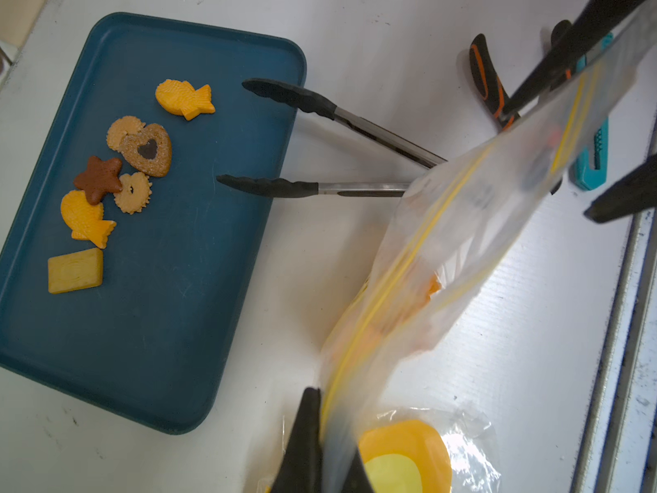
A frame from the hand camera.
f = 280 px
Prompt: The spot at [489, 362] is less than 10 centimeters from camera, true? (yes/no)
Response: No

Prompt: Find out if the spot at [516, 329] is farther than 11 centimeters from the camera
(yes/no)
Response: Yes

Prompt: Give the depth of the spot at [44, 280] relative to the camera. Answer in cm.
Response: It's 28.2 centimeters away.

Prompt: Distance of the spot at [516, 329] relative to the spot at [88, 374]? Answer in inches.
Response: Estimated: 15.7 inches.

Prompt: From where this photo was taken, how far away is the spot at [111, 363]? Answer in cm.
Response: Depth: 26.2 centimeters.

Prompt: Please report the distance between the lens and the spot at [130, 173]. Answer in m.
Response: The spot at [130, 173] sits about 0.288 meters away.

